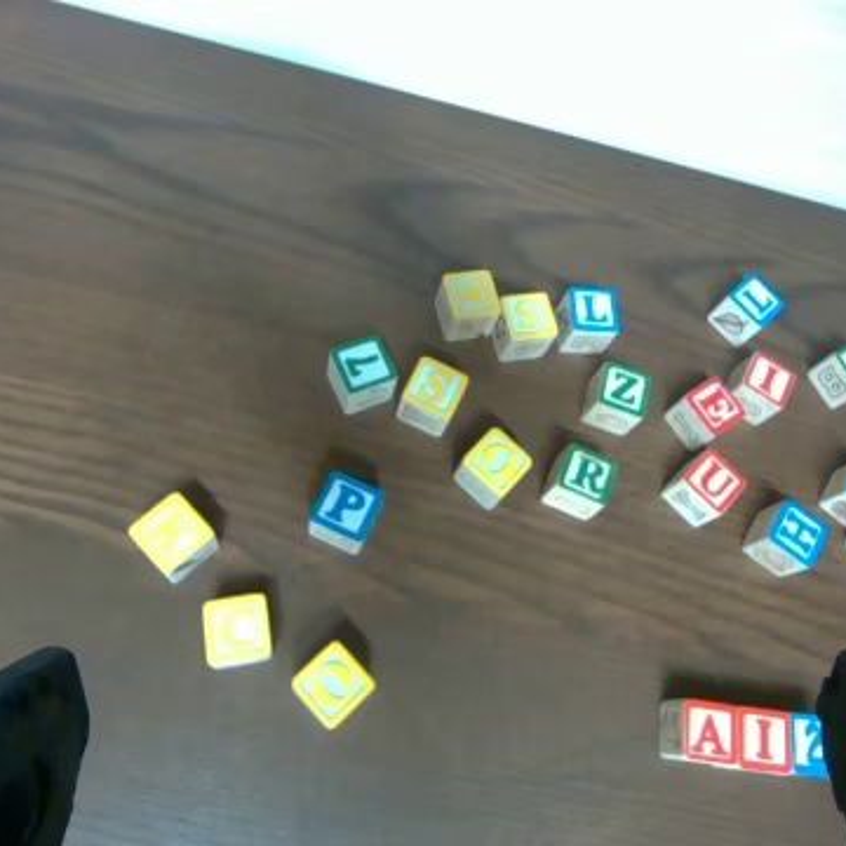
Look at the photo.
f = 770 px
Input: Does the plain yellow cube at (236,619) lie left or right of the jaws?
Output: left
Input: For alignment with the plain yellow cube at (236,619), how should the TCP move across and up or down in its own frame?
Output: 101mm to the left, 172mm down
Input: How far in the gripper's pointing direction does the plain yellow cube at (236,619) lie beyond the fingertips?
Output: 215mm
